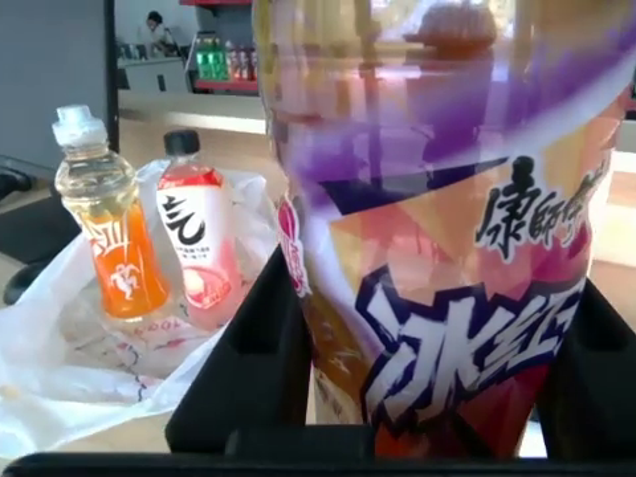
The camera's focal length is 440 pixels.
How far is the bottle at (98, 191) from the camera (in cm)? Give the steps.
Physical size ≈ 22.2 cm
Edge pixels: (74, 106), (137, 323)
Size in pixels = √((137 - 74)² + (323 - 106)²) = 226 px
Distance = focal length · physical size / size in pixels = 440 · 22.2 / 226 = 43.2 cm
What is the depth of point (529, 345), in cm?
7.9
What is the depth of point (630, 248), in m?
0.52
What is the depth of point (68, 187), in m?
0.40
